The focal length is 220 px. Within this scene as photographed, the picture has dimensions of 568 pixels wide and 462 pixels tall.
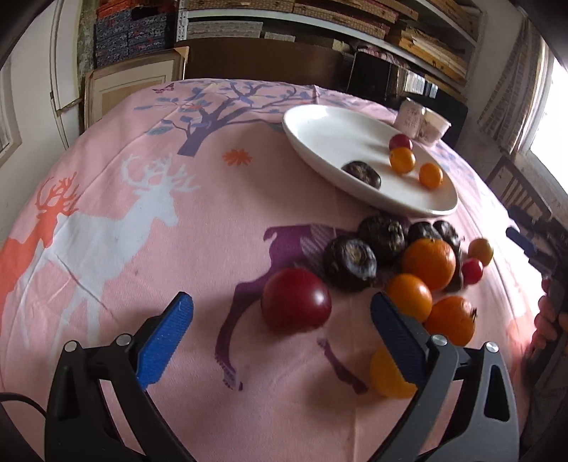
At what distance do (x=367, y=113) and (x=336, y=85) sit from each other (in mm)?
744

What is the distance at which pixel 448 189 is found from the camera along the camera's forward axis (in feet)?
0.768

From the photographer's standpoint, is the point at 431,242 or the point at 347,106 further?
the point at 347,106

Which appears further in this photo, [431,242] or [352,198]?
[352,198]

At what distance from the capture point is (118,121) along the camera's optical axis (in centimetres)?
25.4

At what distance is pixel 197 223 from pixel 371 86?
48.39 inches

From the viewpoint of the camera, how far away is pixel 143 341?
64 millimetres

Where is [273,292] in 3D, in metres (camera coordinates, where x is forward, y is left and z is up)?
(0.108, 0.004, -0.029)

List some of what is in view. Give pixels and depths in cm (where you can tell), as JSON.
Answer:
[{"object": "small red tomato", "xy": [471, 271]}, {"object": "pink printed tablecloth", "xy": [142, 231], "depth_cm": 14.7}, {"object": "big red plum", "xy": [295, 299], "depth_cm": 10.3}, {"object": "white oval plate", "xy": [320, 132], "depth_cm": 28.9}]

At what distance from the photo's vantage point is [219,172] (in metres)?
0.208

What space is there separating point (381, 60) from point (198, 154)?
1.188 m

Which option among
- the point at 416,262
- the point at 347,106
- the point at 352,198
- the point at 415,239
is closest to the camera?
the point at 416,262

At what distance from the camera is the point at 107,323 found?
3.83 inches

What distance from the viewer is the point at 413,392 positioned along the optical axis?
0.262 feet

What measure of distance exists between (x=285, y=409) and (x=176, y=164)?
9.23 inches

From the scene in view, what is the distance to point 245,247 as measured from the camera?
0.517 feet

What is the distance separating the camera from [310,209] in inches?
7.66

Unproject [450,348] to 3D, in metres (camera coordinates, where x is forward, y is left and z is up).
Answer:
(0.055, -0.064, -0.043)
